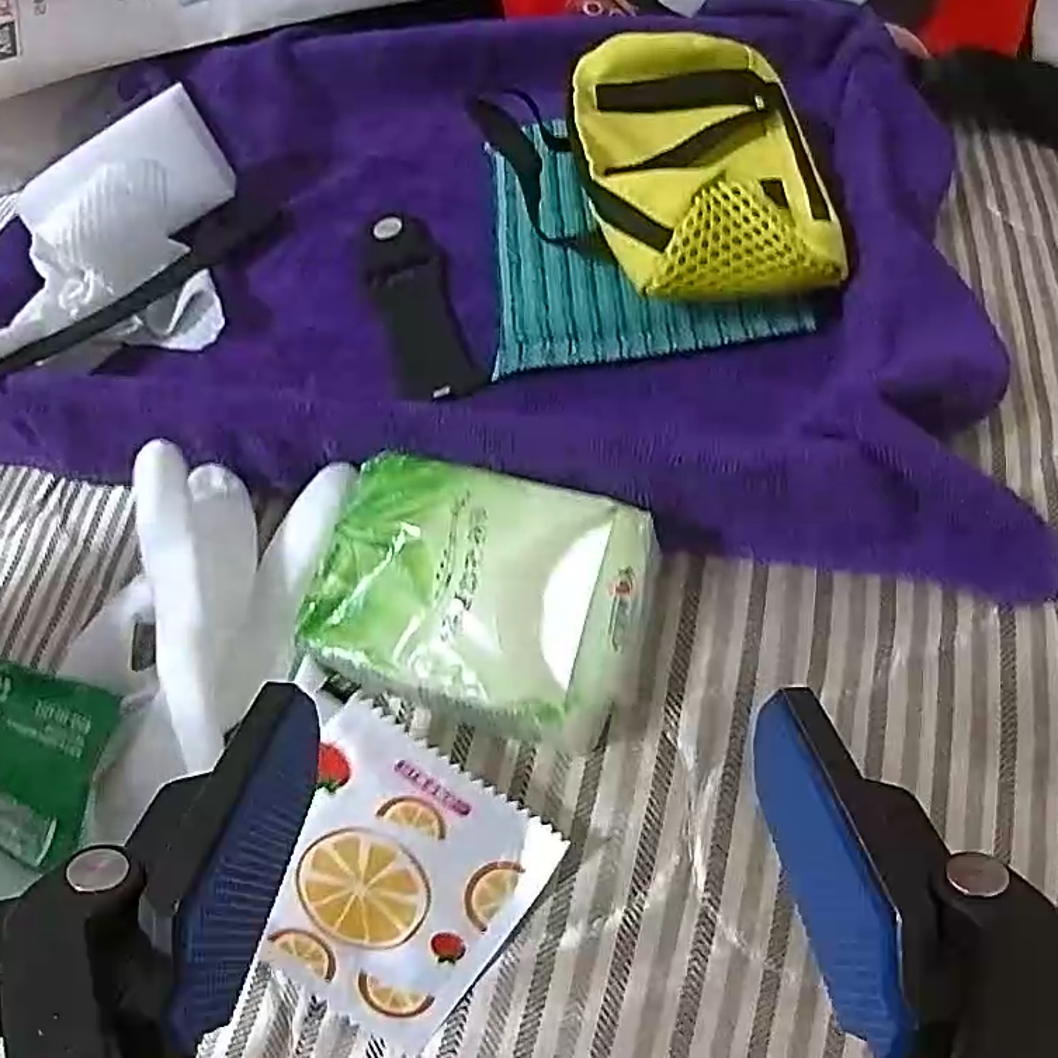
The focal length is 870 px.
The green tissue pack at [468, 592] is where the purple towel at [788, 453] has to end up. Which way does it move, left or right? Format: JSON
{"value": "left"}
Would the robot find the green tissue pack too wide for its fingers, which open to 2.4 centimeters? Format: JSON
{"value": true}
